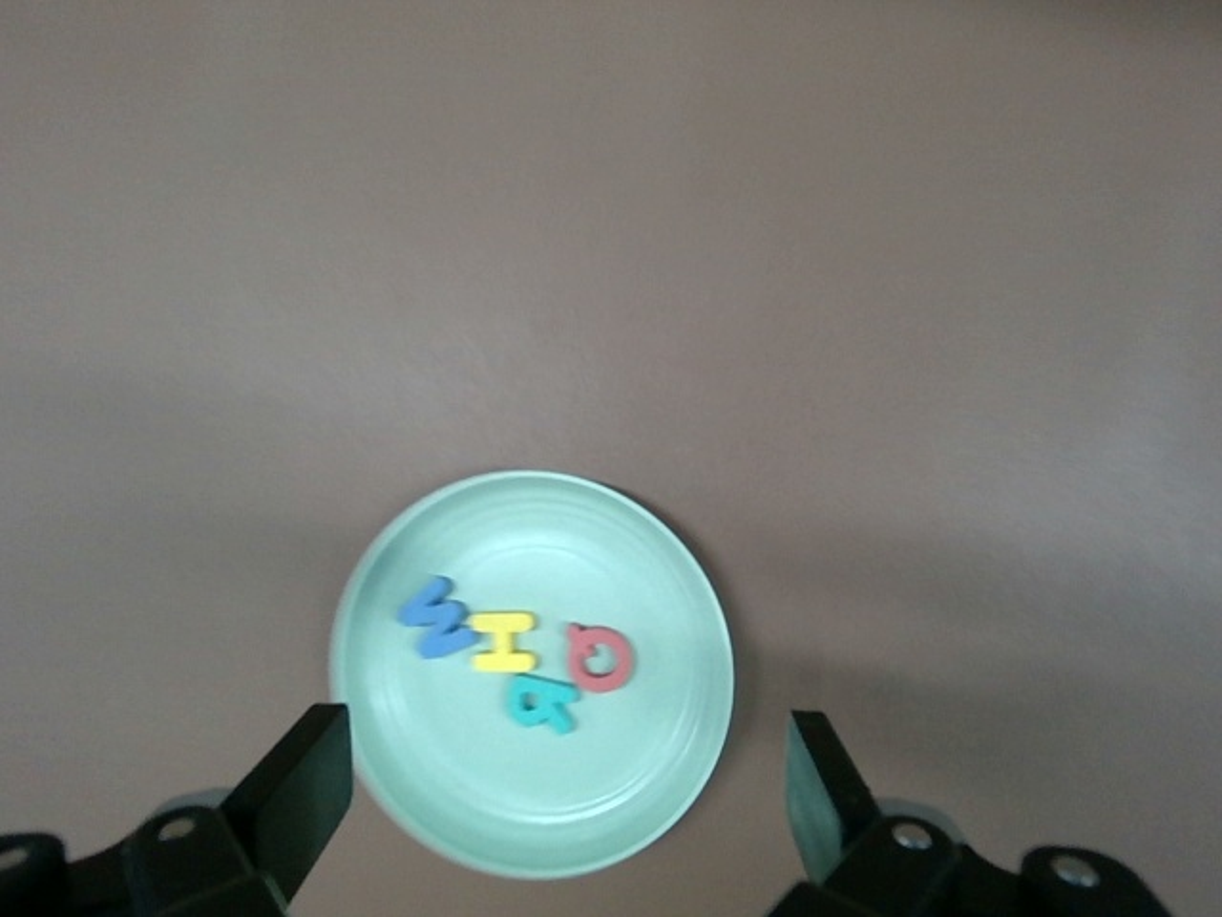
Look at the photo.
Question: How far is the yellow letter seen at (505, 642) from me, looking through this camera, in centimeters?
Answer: 37.8 centimeters.

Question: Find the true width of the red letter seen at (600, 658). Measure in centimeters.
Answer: 3.3 centimeters.

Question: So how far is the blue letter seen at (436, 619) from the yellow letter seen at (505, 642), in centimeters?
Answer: 3.8 centimeters.

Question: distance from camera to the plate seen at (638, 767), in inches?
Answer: 14.7 inches.

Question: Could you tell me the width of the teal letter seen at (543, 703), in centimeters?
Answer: 3.2 centimeters.

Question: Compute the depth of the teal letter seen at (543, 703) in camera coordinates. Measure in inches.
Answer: 14.9 inches.

